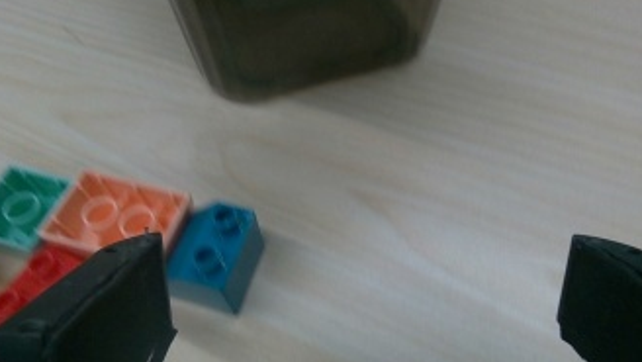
Q: Moving sideways, through which edge could the orange brick seen at column 116, row 210 leave the frame only after the longer trip: left or right?
A) right B) left
A: A
Q: Always grabbing the rightmost remaining item in view, which of the orange brick seen at column 116, row 210 or the blue brick seen at column 218, row 253 gets picked second?
A) the orange brick B) the blue brick
A: A
Q: To slide the teal brick seen at column 12, row 206 away from the blue brick seen at column 218, row 253, which way do I push it, left or right, from the camera's view?
A) left B) right
A: A
Q: Suppose the picture is shown in a mirror. Does the teal brick seen at column 12, row 206 then appear on the right?
A) yes B) no
A: A
